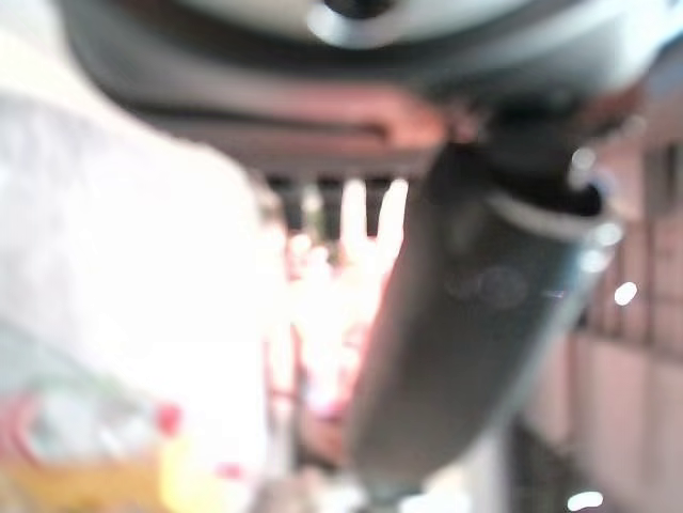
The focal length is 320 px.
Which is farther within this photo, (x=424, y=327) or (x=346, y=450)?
(x=346, y=450)

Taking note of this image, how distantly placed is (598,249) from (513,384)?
31 mm

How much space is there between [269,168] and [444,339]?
56 mm

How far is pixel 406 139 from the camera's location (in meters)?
0.064

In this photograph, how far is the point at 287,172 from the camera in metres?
0.081

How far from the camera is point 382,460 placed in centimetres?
9.1

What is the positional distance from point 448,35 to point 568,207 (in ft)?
0.108

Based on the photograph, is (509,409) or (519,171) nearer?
(519,171)

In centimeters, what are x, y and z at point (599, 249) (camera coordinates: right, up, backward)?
(3.9, 0.3, -5.2)

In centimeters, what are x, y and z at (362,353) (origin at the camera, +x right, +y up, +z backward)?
(0.1, -2.1, -8.2)

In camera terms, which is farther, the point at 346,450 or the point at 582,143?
the point at 346,450

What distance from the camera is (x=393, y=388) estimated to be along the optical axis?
75 mm

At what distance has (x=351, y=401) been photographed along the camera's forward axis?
0.292ft

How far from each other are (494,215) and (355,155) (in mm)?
34

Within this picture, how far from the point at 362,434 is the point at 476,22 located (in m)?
0.092

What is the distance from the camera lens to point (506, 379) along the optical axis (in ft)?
0.211

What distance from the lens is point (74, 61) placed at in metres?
0.046

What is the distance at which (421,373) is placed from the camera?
6.9 cm

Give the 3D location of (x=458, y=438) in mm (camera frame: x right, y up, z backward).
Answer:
(24, -41, -78)

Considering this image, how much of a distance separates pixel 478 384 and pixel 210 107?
2.83 inches

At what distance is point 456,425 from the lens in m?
0.074
